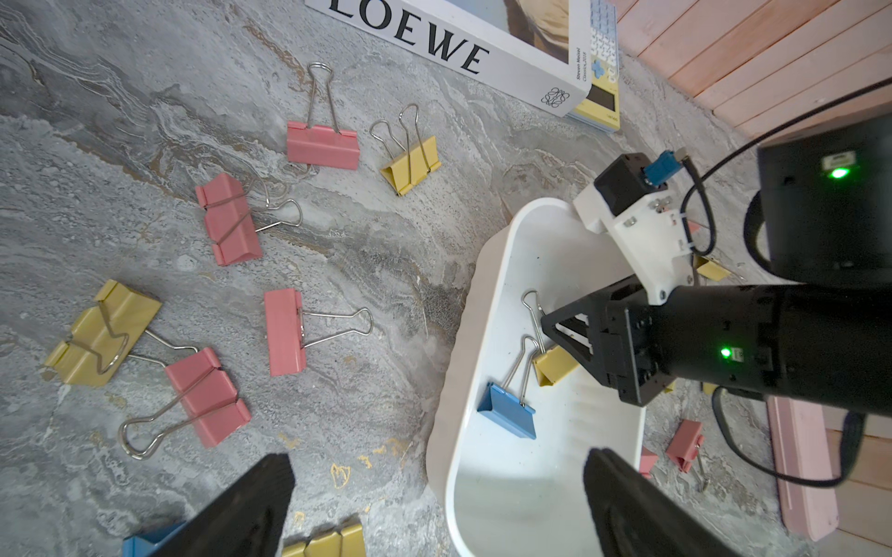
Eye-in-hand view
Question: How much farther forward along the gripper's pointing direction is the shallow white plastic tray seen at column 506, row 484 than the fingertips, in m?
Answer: ~0.102 m

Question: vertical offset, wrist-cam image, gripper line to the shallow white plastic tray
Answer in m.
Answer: 0.172 m down

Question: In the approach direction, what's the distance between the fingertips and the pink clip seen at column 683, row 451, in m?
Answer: ~0.165 m

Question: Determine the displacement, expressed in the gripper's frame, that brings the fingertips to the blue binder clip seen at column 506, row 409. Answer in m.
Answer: 0.056 m right, 0.112 m down and 0.123 m forward

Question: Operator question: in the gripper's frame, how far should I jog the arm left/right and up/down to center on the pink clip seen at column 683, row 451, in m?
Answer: 0.268 m right and 0.218 m down

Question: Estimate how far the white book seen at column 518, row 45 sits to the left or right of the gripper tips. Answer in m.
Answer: 0.073 m right

